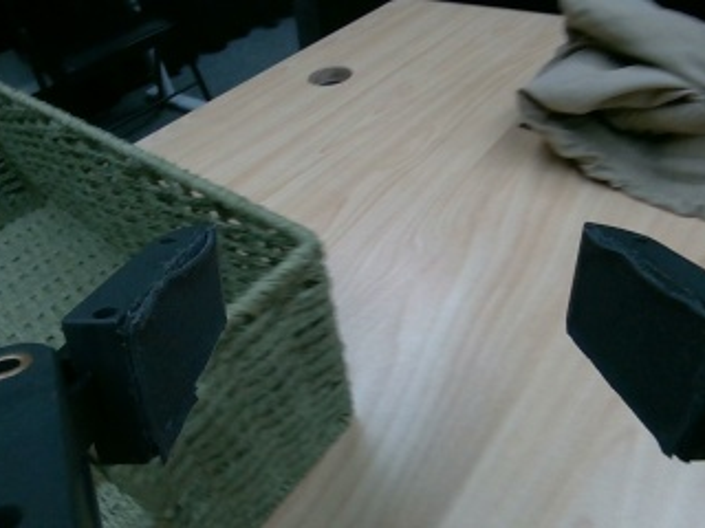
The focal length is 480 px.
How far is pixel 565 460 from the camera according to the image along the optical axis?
212 mm

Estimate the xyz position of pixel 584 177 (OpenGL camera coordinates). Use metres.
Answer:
(0.173, 0.065, -0.350)

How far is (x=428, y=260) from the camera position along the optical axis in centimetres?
31.1

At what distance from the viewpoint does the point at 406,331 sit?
27.4 cm

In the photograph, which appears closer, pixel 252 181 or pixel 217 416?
pixel 217 416

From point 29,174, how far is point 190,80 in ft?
6.334

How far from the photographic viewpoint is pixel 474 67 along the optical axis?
1.654 feet

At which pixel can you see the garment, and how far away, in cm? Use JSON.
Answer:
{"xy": [695, 122], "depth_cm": 31.0}

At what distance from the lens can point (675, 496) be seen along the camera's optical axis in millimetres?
196

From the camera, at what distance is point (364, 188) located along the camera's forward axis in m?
0.376

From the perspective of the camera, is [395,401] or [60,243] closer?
[395,401]

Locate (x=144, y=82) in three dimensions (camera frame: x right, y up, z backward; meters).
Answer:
(-0.907, 0.795, -2.103)

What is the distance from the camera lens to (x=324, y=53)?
0.579 meters

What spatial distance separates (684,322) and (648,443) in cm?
18.3

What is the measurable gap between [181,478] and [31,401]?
0.385 ft

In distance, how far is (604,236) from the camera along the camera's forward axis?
0.285 ft

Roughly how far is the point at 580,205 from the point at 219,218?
24.9 centimetres

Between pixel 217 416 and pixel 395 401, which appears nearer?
pixel 217 416
